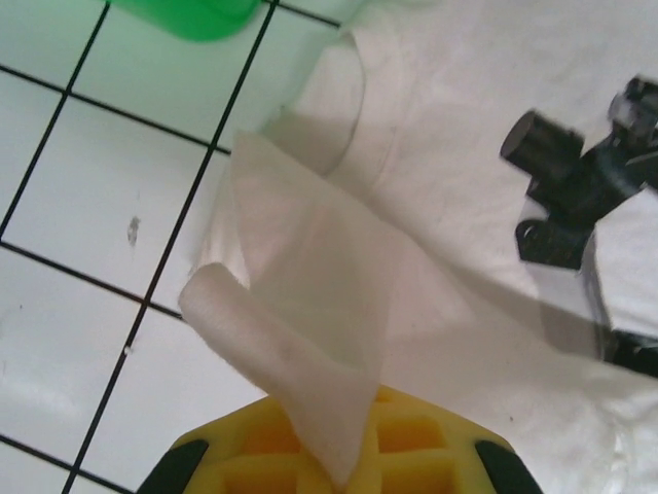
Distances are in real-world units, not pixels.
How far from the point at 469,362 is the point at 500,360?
1.7cm

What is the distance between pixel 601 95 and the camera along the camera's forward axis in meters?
0.243

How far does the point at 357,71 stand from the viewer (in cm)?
24.8

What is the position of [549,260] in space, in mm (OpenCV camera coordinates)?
(127, 7, 231)

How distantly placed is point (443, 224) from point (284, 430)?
187 mm

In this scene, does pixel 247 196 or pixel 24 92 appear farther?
pixel 24 92

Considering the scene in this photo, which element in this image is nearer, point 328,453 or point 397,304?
point 328,453

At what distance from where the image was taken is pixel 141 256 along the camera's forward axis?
0.238 metres

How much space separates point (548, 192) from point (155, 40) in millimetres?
256

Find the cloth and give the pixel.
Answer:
(308, 341)

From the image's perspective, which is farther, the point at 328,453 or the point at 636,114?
the point at 636,114

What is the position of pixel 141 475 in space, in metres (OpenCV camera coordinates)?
(-0.103, 0.126, 0.224)

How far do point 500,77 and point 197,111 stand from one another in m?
0.185

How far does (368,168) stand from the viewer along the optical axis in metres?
0.241

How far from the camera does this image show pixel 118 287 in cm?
23.7

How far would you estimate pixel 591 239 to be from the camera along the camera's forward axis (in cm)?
23.2

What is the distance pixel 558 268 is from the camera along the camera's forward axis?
0.756 feet

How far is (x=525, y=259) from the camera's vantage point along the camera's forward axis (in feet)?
0.759
